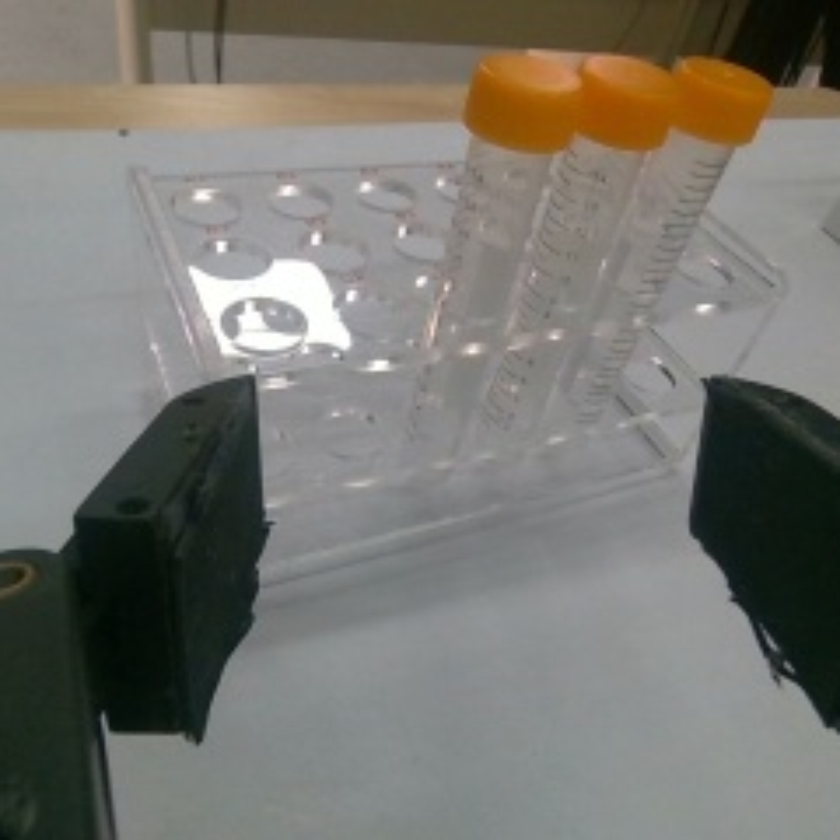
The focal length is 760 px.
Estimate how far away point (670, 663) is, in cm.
19.4
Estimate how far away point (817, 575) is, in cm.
8.0
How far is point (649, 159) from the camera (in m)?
0.167
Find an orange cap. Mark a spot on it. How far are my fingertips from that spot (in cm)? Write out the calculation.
Where the fingertips would meet: pixel (471, 463), depth ≈ 11.2 cm
Orange cap: pixel (523, 99), depth ≈ 13.3 cm
Forward = object depth - fingertip depth = 13.3 - 11.2 = 2.1 cm
Right of the fingertips ≈ 1.1 cm
Down from the fingertips ≈ -6.3 cm
Total distance = √(forward² + right² + down²) = √(2.1² + 1.1² + (-6.3)²) = 6.7 cm
